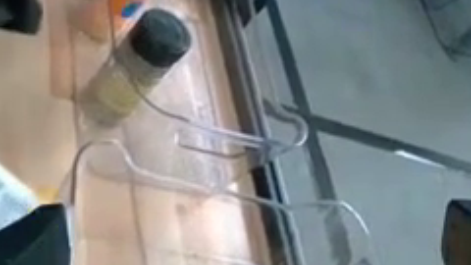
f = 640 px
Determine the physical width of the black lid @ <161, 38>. Around 4 centimetres
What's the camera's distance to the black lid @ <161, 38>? Around 49 centimetres
